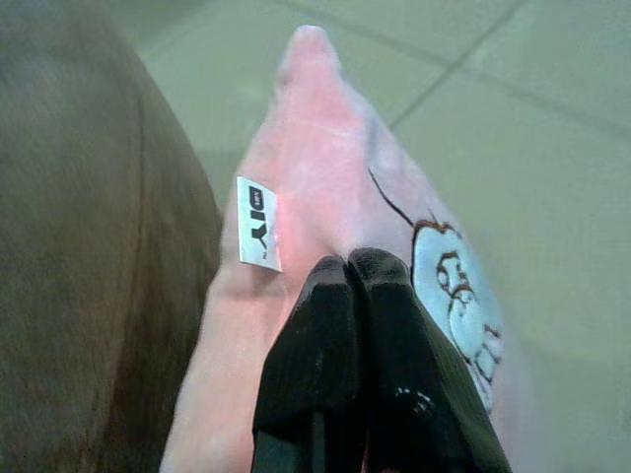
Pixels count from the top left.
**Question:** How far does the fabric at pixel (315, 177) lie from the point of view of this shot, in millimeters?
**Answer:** approximately 138 millimeters

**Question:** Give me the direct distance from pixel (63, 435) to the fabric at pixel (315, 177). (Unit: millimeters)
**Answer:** approximately 122 millimeters

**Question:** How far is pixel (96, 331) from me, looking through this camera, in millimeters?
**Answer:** approximately 157 millimeters

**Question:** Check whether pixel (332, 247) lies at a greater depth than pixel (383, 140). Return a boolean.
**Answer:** false

